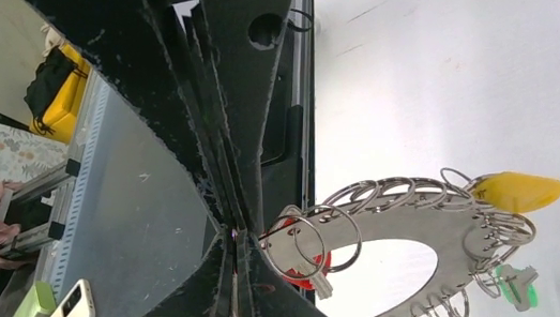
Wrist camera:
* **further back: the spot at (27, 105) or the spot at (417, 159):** spot at (27, 105)
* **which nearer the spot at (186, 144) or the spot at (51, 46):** spot at (186, 144)
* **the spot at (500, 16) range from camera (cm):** 40.3
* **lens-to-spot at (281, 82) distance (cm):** 54.5
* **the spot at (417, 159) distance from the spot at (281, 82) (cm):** 20.8
